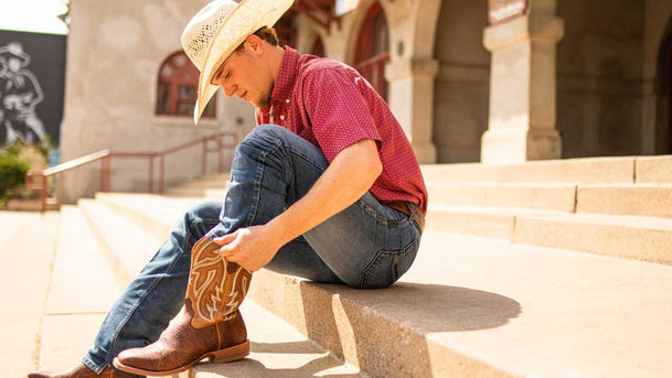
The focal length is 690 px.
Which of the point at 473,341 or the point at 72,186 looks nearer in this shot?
the point at 473,341

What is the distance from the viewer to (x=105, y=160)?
15.5 m

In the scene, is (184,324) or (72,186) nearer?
(184,324)

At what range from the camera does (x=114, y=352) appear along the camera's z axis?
84.8 inches

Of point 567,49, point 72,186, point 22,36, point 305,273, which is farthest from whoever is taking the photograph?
point 22,36

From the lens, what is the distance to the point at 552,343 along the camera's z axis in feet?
5.27

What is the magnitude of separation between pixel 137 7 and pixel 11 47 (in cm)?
1366

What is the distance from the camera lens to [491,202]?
17.5 ft

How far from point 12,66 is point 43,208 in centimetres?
1465

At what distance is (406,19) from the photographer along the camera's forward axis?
9754 mm

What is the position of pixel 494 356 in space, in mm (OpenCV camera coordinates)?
(344, 363, 1488)

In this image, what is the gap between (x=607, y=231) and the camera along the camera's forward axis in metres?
3.44

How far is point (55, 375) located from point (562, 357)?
1615mm

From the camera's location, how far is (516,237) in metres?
4.13

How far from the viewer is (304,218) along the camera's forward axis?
6.08ft

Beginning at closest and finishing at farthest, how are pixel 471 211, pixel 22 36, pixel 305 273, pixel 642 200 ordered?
pixel 305 273
pixel 642 200
pixel 471 211
pixel 22 36

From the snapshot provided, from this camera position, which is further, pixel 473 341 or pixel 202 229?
pixel 202 229

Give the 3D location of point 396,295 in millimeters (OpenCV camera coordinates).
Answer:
(198, 349, 2242)

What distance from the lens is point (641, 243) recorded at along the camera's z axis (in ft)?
10.6

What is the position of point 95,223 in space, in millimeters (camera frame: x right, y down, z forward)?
(-2907, 414, 8333)

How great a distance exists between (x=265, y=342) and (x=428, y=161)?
7392mm

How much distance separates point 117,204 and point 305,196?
8.65 metres

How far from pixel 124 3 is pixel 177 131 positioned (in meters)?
3.09
